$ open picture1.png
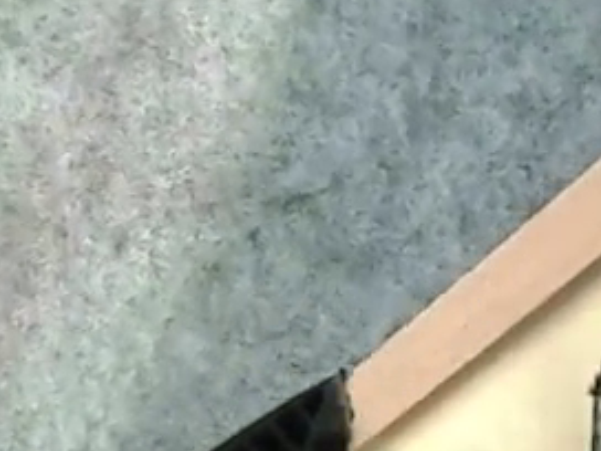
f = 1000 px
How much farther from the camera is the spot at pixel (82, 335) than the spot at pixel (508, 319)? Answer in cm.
4 cm
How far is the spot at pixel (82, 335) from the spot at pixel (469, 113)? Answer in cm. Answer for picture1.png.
8 cm
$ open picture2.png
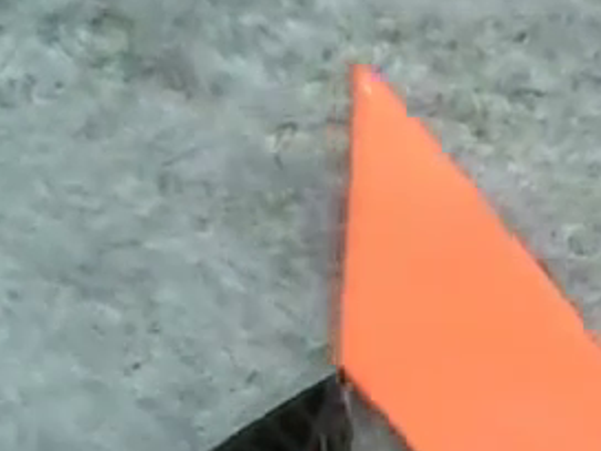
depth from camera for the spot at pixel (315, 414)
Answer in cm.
12 cm
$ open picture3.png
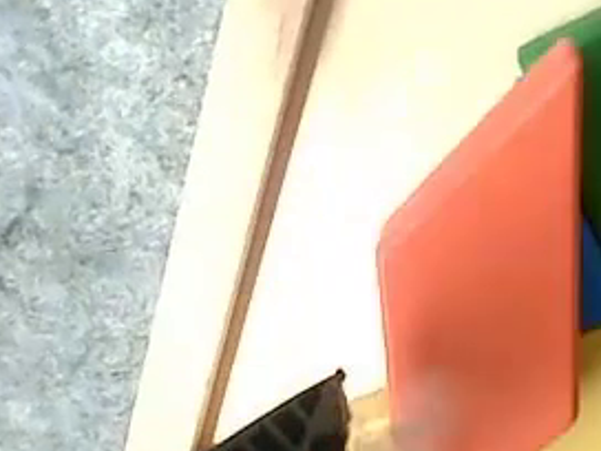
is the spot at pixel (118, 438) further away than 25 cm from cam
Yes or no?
No
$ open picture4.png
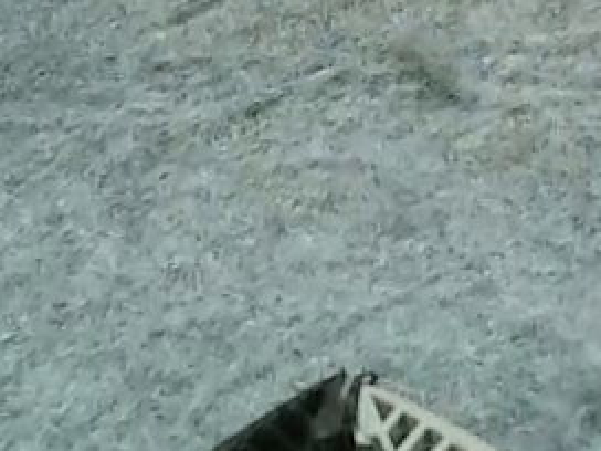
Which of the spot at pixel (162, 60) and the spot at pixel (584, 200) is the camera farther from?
The spot at pixel (162, 60)
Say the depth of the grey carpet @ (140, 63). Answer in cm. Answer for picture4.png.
20 cm
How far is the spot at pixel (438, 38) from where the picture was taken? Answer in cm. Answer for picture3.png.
13 cm
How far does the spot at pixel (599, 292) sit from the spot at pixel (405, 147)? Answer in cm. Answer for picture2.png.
3 cm
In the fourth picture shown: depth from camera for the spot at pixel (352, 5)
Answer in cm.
19 cm
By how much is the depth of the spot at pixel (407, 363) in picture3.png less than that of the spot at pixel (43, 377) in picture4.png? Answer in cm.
5 cm
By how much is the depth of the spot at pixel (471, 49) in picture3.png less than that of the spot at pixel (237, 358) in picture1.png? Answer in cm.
4 cm
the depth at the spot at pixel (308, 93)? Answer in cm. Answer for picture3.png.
13 cm
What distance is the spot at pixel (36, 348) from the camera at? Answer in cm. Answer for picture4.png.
19 cm
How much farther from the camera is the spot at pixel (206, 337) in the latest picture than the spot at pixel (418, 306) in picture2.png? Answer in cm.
6 cm
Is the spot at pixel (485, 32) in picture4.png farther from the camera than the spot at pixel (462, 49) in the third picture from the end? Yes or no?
Yes
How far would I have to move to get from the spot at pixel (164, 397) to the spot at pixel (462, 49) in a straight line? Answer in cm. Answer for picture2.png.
6 cm
